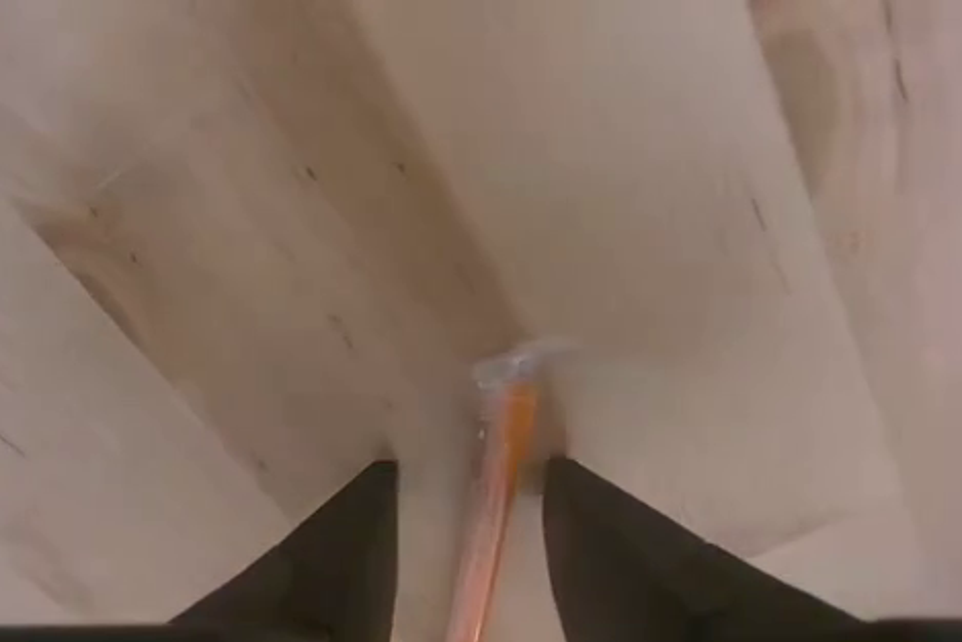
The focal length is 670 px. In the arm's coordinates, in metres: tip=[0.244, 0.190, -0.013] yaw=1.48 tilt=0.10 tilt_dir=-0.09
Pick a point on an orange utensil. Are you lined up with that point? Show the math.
Orange utensil: at (485, 522)
Where the gripper would land: (476, 483)
Offset right in the picture: about 0.002 m
Offset up in the picture: about -0.008 m
Picture right, in the arm's axes = (cos(yaw), sin(yaw)) = (cos(1.48), sin(1.48)) = (0.091, 0.996)
Picture up, in the arm's axes = (-sin(yaw), cos(yaw)) = (-0.996, 0.091)
Move = offset right * picture right + offset up * picture up = 0.002 * (0.091, 0.996) + (-0.008) * (-0.996, 0.091) = (0.008, 0.001) m
New position = tip + move = (0.244, 0.190) + (0.008, 0.001) = (0.252, 0.191) m
Length of the move = sqrt(0.008^2 + 0.001^2) = 0.008 m
Lined up (within 0.02 m)? 0.008 < 0.02, so yes
